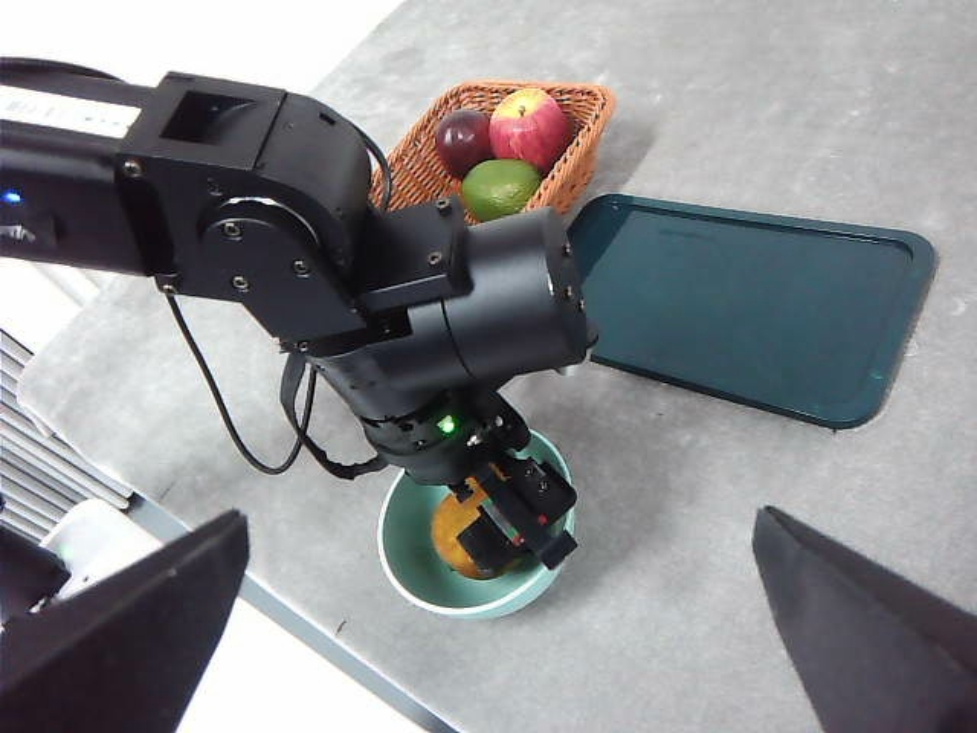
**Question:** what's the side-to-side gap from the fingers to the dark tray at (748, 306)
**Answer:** Roughly 17.4cm right.

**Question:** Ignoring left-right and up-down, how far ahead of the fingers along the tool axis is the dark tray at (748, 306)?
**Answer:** About 36.2cm, forward only.

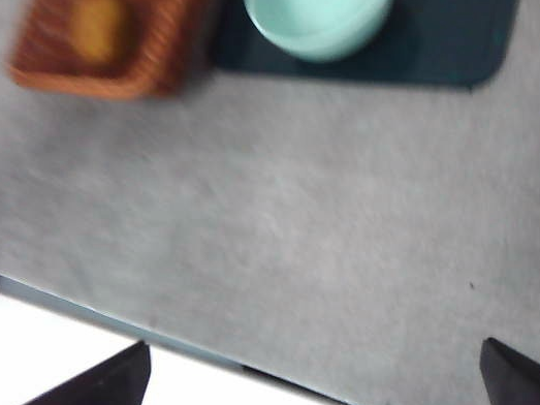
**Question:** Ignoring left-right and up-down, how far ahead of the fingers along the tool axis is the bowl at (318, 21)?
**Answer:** About 34.5cm, forward only.

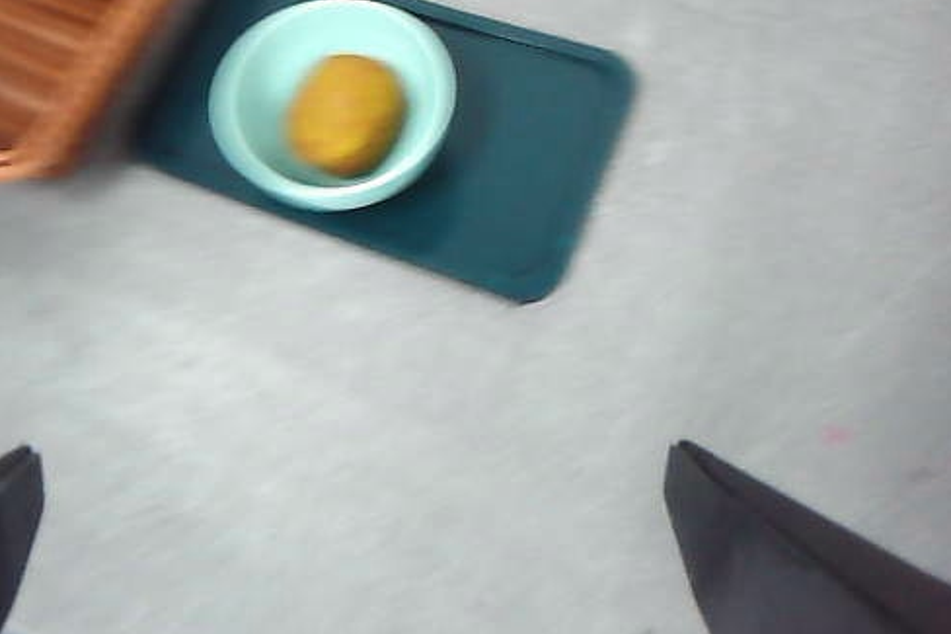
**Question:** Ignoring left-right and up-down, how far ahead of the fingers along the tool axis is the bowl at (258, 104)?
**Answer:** About 37.6cm, forward only.

